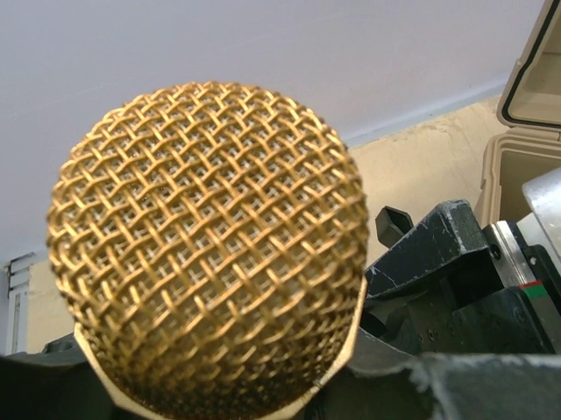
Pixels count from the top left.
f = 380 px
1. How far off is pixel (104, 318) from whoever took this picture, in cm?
5.1 cm
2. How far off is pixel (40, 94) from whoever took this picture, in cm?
45.0 cm
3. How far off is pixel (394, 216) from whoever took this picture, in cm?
18.2 cm
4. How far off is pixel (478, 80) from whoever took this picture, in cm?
73.3 cm
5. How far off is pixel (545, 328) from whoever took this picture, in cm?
12.0 cm
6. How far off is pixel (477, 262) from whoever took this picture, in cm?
14.5 cm
